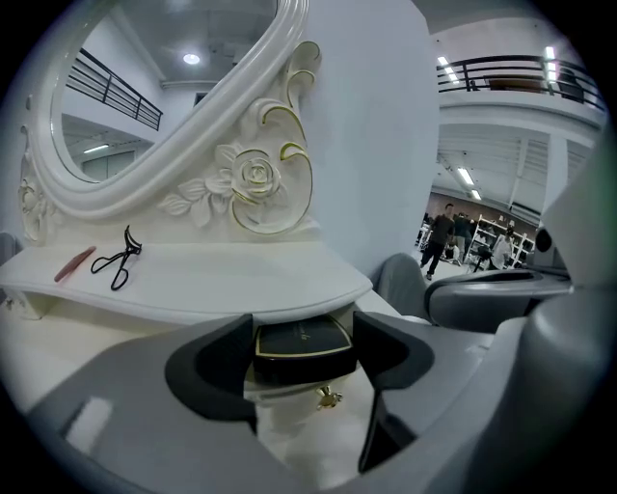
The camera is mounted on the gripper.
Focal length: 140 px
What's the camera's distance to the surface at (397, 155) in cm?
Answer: 31.4
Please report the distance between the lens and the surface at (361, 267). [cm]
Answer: 40.1
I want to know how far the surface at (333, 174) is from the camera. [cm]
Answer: 26.5
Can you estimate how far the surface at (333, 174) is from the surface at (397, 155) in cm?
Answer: 22.0
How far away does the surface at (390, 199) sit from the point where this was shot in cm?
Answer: 35.7
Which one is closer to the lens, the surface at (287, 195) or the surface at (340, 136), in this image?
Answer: surface at (287, 195)
